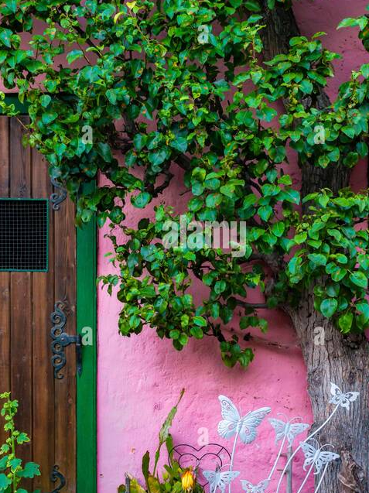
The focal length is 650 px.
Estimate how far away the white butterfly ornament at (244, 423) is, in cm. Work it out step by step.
Endpoints: (219, 398), (270, 411)
Physical span ≈ 27.0 cm
Apparent span = √((270 - 219)² + (411 - 398)²) = 53 px
Depth = focal length × physical span / apparent span = 650 × 27.0 / 53 = 331.1 cm
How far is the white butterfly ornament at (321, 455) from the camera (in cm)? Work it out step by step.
Endpoints: (301, 443), (338, 459)
Physical span ≈ 20.7 cm
Apparent span = √((338 - 301)² + (459 - 443)²) = 40 px
Depth = focal length × physical span / apparent span = 650 × 20.7 / 40 = 336.4 cm
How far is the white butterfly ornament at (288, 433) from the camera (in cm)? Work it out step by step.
Endpoints: (268, 421), (308, 427)
Physical span ≈ 20.7 cm
Apparent span = √((308 - 268)² + (427 - 421)²) = 40 px
Depth = focal length × physical span / apparent span = 650 × 20.7 / 40 = 336.4 cm
